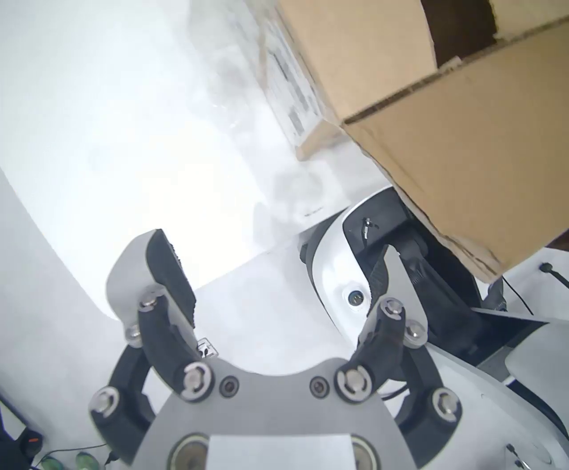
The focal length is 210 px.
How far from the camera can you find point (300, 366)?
3.515ft

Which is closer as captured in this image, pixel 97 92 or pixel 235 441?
pixel 235 441

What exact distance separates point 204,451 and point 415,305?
9.2cm

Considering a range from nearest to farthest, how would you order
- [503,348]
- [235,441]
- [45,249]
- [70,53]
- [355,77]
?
1. [235,441]
2. [355,77]
3. [70,53]
4. [503,348]
5. [45,249]

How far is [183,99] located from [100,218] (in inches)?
7.89

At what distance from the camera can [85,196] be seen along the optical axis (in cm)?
28.3

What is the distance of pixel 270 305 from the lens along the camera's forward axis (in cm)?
100.3

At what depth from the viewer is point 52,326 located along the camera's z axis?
92.7cm

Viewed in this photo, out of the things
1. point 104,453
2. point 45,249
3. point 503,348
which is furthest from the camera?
point 104,453

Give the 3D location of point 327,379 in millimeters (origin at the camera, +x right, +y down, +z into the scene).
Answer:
(15, 41, 61)

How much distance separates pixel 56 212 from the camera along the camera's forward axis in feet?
0.93

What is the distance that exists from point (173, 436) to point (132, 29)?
1.338ft

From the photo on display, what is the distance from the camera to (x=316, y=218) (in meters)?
0.32

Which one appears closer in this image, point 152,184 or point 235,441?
point 235,441

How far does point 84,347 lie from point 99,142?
1174mm

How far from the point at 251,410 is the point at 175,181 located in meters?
0.30

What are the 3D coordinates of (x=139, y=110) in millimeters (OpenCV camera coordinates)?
(-181, -167, 269)

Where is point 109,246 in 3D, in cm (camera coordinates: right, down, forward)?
(-24.3, 1.3, 29.8)

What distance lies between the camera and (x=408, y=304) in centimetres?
9.1

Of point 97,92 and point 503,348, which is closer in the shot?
point 97,92

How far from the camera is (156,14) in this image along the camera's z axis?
246 mm

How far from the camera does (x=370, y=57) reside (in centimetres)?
13.5

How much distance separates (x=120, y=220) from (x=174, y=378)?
1.009 ft
